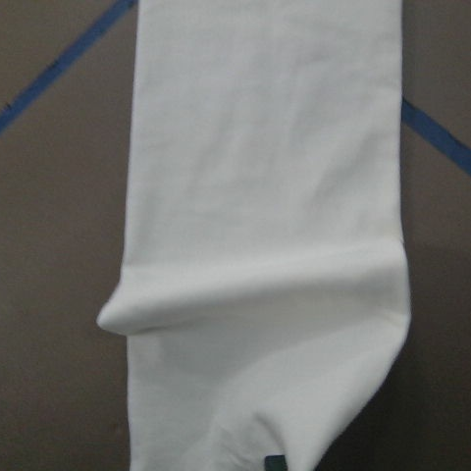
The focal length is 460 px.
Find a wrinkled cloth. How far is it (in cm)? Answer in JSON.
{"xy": [259, 301], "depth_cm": 19.6}
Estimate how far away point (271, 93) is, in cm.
21.7
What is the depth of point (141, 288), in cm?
20.5
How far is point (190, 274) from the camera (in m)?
0.203
